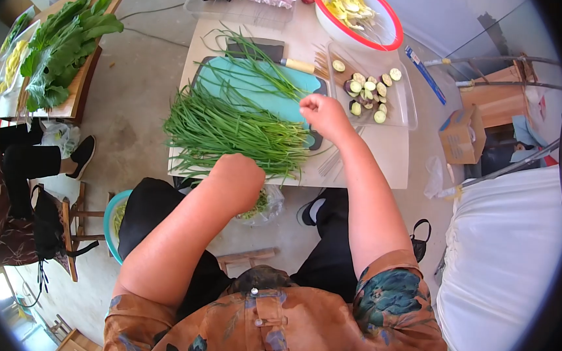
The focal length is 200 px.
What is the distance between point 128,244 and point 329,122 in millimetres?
414

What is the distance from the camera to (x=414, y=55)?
983mm

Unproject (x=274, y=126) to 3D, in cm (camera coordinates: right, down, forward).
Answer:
(-1.6, -11.9, 47.9)

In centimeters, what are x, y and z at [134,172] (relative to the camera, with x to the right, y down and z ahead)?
(-62.8, -0.2, 70.0)

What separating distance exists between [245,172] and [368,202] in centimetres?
20.9

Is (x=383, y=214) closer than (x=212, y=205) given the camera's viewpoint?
No

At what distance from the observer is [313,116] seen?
1.251ft

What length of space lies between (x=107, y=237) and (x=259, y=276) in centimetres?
64.2

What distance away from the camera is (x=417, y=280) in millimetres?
208

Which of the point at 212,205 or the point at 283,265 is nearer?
the point at 212,205

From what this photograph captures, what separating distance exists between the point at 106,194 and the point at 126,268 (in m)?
0.747

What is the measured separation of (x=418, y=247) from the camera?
0.583 meters

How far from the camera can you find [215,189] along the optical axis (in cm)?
25.3

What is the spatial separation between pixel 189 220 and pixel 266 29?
1.743 ft

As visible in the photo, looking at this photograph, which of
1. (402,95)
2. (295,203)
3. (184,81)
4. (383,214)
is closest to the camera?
(383,214)

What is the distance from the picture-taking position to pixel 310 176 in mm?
560

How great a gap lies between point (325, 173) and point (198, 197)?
401mm

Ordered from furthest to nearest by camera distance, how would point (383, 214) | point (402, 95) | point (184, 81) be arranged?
point (402, 95) > point (184, 81) > point (383, 214)

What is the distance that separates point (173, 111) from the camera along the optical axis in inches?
18.22

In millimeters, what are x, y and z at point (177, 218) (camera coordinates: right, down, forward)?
(-135, 60, 235)

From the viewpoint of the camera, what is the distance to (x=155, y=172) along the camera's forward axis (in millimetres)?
720

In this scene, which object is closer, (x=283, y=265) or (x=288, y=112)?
(x=288, y=112)

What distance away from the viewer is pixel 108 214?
55.6 centimetres
